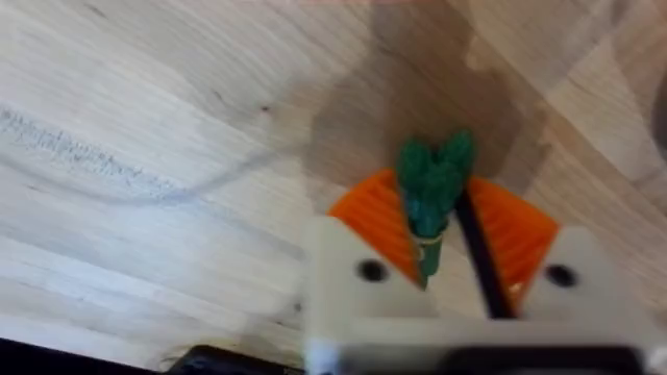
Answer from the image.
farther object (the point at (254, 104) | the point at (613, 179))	the point at (613, 179)
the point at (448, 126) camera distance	0.170m
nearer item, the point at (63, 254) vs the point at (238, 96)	the point at (238, 96)
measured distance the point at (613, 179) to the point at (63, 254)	0.299m
